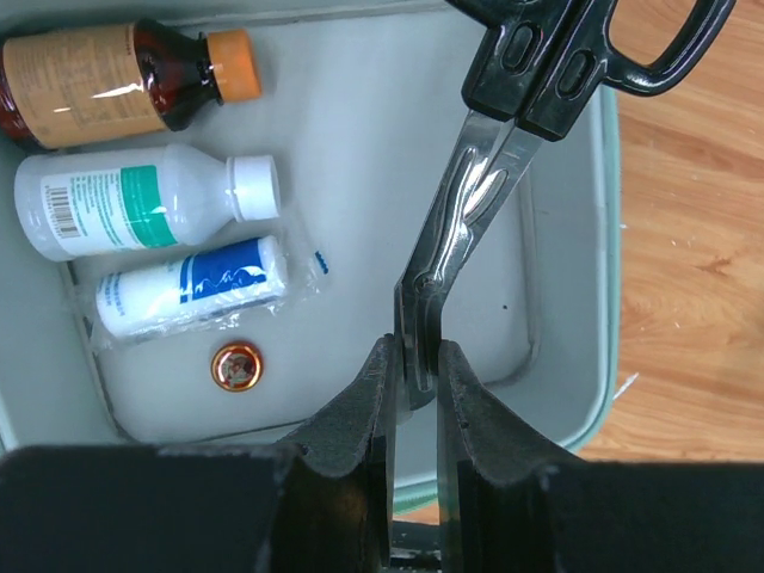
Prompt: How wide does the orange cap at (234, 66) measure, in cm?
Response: 1.7 cm

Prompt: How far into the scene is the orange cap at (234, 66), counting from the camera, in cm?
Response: 21.3 cm

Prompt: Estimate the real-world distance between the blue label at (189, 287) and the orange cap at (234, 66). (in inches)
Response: 3.9 in

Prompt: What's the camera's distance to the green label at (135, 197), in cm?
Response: 20.9 cm

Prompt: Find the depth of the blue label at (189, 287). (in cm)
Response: 23.4 cm

